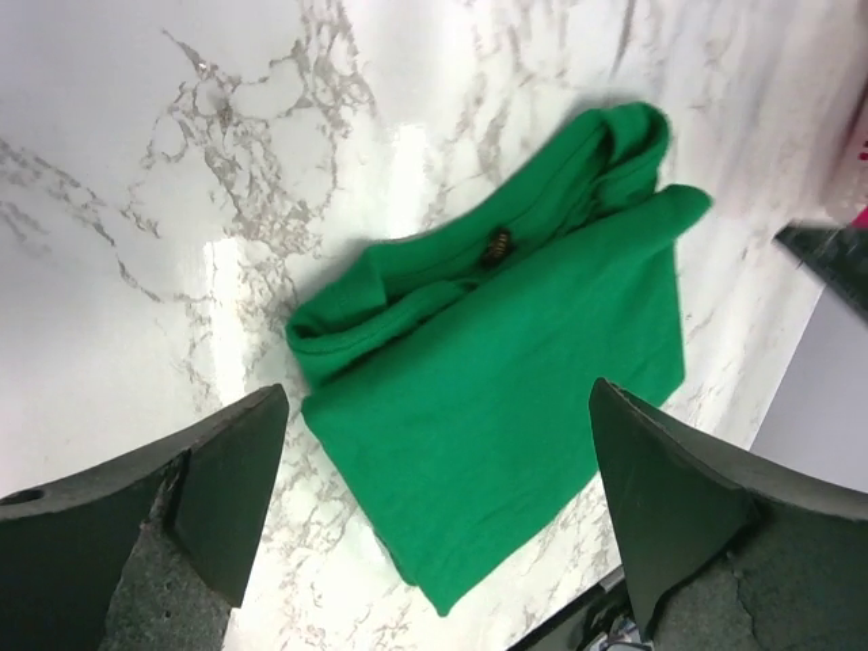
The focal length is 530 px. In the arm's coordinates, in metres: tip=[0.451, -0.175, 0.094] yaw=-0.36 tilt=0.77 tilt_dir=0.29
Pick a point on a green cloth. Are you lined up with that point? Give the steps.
Green cloth: pixel (450, 366)
Going straight down, the gripper lands at: (332, 320)
Error right in the picture ~ 0.041 m
Error up in the picture ~ -0.025 m
Picture right, in the arm's axes = (cos(yaw), sin(yaw)) = (cos(-0.36), sin(-0.36)) = (0.936, -0.352)
Picture up, in the arm's axes = (-sin(yaw), cos(yaw)) = (0.352, 0.936)
Move = error right * picture right + error up * picture up = 0.041 * (0.936, -0.352) + (-0.025) * (0.352, 0.936) = (0.030, -0.038) m
New position = tip + move = (0.451, -0.175) + (0.030, -0.038) = (0.481, -0.213) m
Distance to move = sqrt(0.030**2 + (-0.038)**2) = 0.048 m
Lined up (within 0.02 m)? 0.048 >= 0.02, so no
